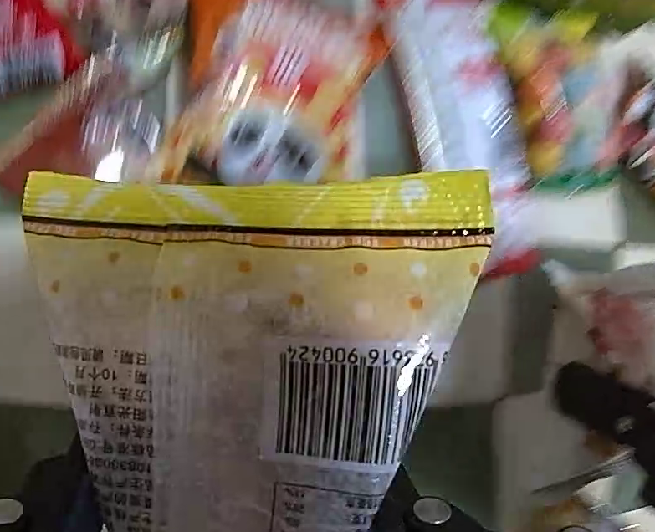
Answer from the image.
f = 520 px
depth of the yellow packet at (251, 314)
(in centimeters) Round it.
8 cm
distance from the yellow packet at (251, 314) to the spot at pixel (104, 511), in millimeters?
49 mm
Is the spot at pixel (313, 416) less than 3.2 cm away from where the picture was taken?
no
